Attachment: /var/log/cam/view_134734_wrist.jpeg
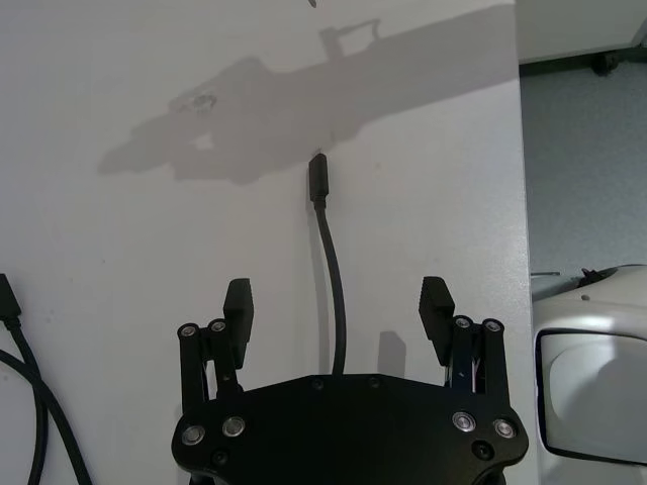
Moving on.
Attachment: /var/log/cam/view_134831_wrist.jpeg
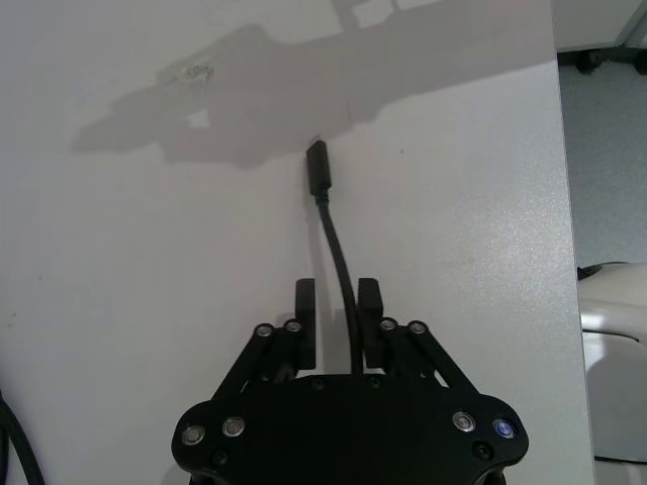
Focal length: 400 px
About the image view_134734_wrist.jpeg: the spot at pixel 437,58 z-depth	279 millimetres
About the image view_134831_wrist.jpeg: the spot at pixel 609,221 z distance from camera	961 millimetres
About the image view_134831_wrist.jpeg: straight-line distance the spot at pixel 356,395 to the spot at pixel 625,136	1227 millimetres
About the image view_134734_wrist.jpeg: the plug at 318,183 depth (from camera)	240 millimetres
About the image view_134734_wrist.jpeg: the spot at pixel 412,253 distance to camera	229 millimetres
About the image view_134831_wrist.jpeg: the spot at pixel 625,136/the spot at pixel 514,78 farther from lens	the spot at pixel 625,136
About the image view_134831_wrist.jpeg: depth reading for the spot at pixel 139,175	216 millimetres
